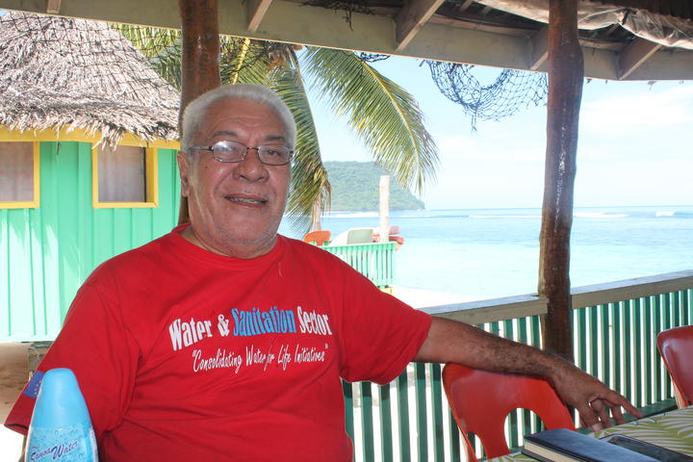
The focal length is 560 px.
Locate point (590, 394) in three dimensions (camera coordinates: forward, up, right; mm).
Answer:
(1822, -529, 791)

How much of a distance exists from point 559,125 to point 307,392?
2.53 meters

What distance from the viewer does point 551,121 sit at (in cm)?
350

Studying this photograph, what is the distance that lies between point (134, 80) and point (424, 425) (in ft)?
23.7

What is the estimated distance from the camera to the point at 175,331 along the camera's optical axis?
1.56m

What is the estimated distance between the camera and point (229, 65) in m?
10.5

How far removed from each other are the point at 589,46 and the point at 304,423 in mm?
4607

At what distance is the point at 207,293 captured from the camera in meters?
1.65

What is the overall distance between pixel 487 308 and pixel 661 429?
56.3 inches

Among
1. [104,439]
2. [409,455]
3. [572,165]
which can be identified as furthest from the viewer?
[572,165]

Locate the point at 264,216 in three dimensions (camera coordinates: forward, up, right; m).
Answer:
(1.79, 0.05, -0.26)

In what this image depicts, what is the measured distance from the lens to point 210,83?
8.96 ft

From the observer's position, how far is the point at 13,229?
6910mm

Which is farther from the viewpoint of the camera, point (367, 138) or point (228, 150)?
point (367, 138)

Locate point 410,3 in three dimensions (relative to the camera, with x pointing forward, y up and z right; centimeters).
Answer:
(398, 161, 45)

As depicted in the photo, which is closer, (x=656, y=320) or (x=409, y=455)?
(x=409, y=455)

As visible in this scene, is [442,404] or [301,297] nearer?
[301,297]

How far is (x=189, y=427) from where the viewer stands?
1.53 metres

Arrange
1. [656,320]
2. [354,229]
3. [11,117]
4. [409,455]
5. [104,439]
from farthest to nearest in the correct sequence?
[354,229] → [11,117] → [656,320] → [409,455] → [104,439]

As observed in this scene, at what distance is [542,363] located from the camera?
6.26ft

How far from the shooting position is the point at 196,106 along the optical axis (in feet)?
6.06

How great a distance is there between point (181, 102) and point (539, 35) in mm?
3223

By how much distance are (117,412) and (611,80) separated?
5078 millimetres
